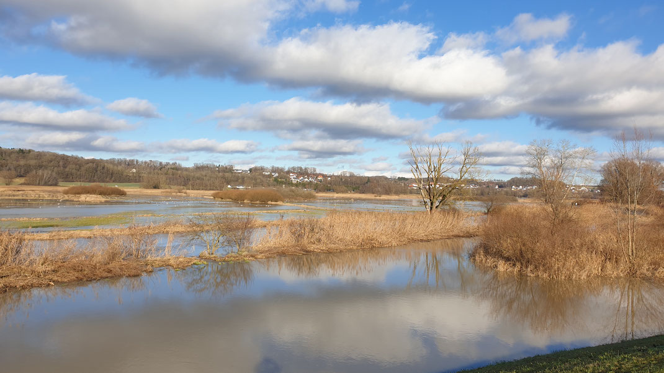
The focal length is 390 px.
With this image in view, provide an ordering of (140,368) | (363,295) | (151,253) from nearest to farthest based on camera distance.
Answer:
(140,368) → (363,295) → (151,253)

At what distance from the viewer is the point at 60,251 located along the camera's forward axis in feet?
50.4

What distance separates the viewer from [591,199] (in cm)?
4731

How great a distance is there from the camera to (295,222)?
2522 cm

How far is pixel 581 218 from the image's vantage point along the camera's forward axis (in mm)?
28484

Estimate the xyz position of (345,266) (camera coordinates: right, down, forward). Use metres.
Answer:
(0.67, 4.01, 19.58)

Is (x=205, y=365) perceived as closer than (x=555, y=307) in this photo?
Yes

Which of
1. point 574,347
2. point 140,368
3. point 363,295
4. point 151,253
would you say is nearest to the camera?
point 140,368

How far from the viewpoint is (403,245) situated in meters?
26.4

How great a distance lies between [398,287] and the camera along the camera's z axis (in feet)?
51.4

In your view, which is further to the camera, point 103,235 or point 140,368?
point 103,235

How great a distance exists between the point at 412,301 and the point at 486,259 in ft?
28.5

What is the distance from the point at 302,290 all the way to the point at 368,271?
185 inches

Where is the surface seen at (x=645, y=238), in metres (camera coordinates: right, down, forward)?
(15.26, 2.56, 19.00)

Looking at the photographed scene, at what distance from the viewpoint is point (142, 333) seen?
10203mm

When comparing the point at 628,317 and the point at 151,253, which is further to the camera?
the point at 151,253

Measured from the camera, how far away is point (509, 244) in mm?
19500

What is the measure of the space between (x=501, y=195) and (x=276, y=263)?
124 feet

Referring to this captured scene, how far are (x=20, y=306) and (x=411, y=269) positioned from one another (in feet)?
50.3

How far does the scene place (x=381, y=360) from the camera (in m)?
8.89

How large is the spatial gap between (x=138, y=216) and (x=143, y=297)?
2670 cm

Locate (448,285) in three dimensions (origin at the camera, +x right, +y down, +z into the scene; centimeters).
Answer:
(484, 414, 1620)

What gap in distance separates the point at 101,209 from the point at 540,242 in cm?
4603
